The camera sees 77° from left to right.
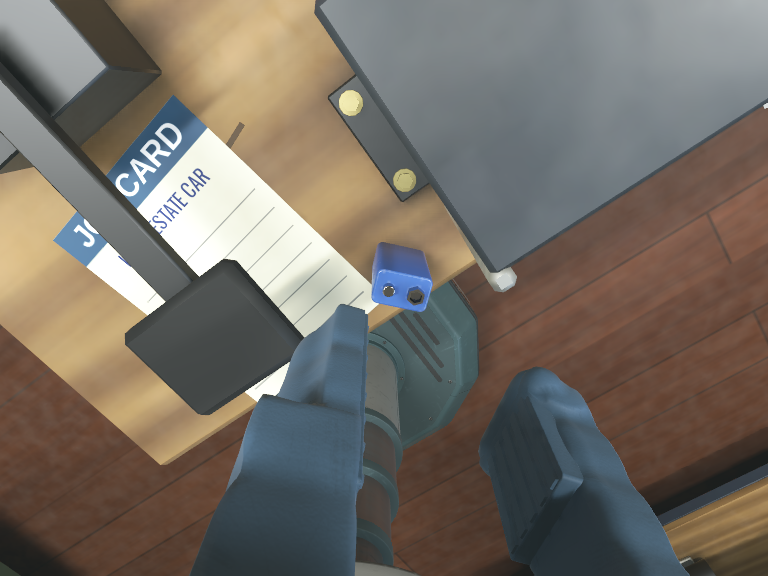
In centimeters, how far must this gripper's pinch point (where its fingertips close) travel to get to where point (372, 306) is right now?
12.7

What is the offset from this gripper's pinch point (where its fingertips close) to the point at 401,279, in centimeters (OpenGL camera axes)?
(1.7, 2.5, -7.3)

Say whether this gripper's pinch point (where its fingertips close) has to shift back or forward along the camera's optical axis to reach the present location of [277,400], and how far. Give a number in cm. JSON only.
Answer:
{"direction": "back", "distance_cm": 6.0}

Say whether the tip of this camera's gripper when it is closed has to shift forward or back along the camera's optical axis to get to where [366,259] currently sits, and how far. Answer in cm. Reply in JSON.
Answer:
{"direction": "forward", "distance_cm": 11.6}

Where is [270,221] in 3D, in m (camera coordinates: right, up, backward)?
(-0.060, 0.035, -0.257)

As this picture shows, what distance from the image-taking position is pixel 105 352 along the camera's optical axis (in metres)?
0.28

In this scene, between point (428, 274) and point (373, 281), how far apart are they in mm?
27

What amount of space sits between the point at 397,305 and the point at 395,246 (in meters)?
0.04

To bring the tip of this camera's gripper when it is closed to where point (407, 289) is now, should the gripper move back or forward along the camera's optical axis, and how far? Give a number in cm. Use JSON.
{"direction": "forward", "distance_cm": 7.5}

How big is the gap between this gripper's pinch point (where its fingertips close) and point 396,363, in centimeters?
85.6

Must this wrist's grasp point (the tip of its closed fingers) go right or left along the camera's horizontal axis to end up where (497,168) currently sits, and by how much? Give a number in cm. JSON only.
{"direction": "right", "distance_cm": 4.0}

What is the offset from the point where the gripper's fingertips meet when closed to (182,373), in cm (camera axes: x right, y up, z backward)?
(-7.5, -1.5, -5.3)

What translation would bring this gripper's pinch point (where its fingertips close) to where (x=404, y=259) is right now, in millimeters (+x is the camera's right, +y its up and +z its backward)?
(19, 35, -92)

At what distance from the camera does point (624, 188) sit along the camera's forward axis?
13.7cm

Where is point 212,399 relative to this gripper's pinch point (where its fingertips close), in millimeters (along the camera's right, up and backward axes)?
(-65, -27, -58)

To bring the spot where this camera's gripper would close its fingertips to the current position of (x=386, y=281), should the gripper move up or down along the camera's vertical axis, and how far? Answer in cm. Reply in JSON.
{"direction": "up", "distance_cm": 2.4}

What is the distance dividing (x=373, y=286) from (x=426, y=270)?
0.03 meters

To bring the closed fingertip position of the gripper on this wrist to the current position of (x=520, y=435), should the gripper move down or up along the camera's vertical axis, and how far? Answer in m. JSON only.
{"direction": "down", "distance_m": 0.018}

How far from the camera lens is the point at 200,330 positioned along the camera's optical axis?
0.20 m

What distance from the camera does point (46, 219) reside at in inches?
10.05
